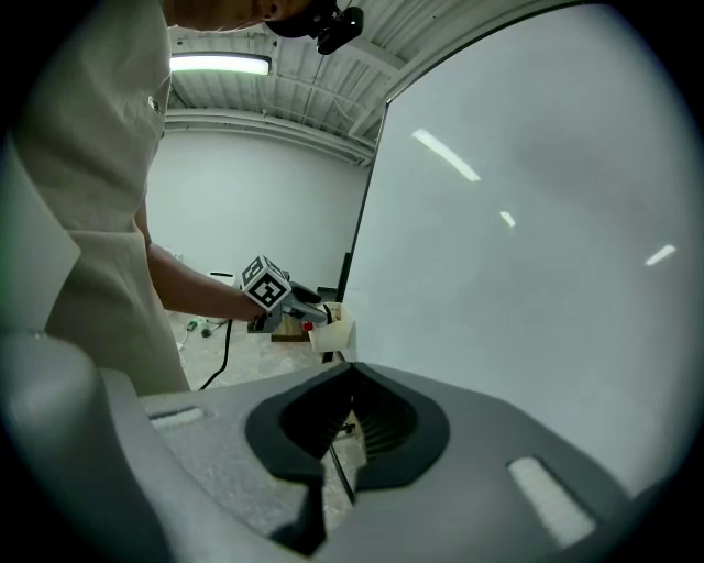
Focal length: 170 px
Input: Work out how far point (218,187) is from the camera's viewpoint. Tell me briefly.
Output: The z-distance from the camera to point (218,187) is 70.0 in.
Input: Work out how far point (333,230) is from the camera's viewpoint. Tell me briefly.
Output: The z-distance from the camera to point (333,230) is 106.1 in.
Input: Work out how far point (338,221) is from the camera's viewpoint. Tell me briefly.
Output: The z-distance from the camera to point (338,221) is 105.5 in.
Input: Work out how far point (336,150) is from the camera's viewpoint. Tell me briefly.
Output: The z-distance from the camera to point (336,150) is 87.0 in.
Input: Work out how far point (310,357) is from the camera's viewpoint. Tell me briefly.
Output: The z-distance from the camera to point (310,357) is 63.9 in.
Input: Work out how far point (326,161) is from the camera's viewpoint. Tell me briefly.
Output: The z-distance from the camera to point (326,161) is 90.5 in.
